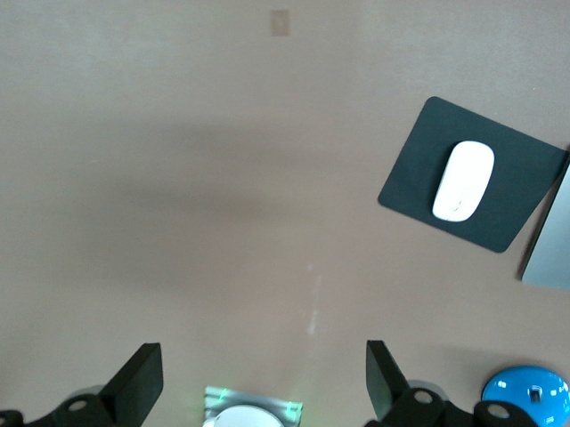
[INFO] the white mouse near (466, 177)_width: 5.8 cm
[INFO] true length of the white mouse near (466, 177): 11.0 cm
